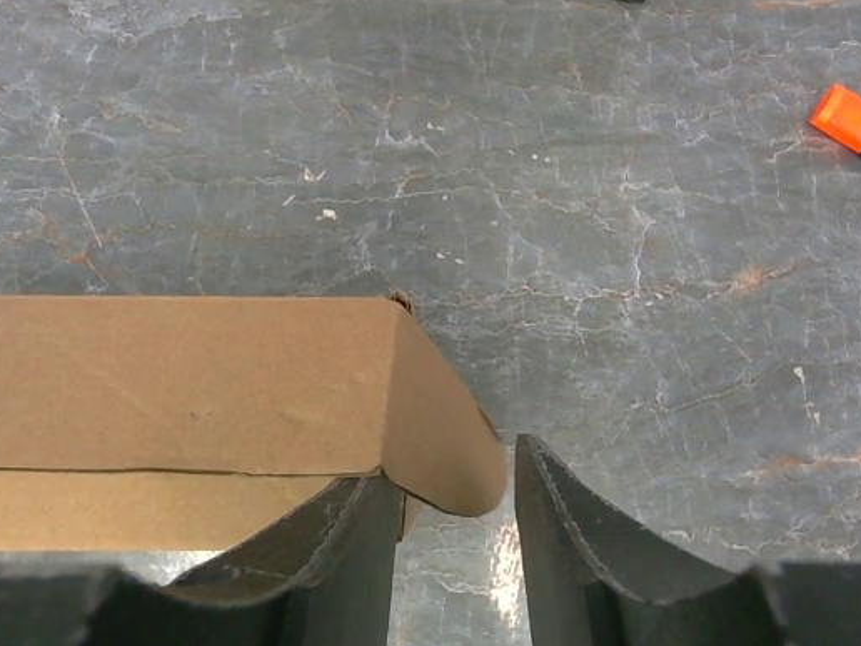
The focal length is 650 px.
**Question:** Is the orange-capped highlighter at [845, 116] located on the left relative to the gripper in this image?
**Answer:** no

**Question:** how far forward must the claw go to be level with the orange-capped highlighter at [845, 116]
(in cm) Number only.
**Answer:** 25

